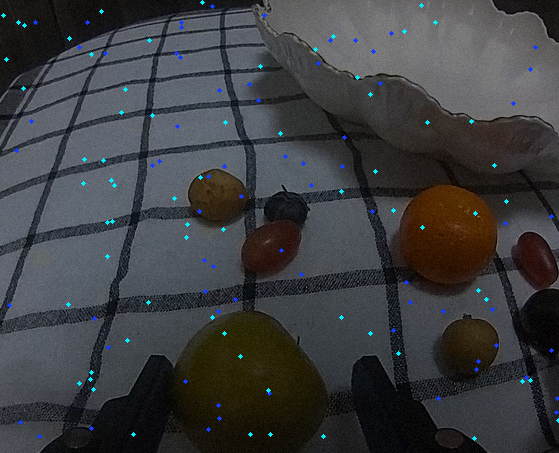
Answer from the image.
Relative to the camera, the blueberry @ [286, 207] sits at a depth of 18 centimetres.
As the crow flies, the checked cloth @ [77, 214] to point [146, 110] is 10 centimetres.
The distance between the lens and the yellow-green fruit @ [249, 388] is 9 centimetres.
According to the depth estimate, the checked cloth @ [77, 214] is 19 centimetres from the camera.
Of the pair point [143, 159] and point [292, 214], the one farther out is point [143, 159].
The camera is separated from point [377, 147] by 23 centimetres.
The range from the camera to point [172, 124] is 25 centimetres.
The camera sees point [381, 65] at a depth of 30 centimetres.
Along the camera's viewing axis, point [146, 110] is 26 centimetres out.
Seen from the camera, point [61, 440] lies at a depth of 7 centimetres.
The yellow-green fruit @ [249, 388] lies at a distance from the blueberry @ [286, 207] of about 10 centimetres.
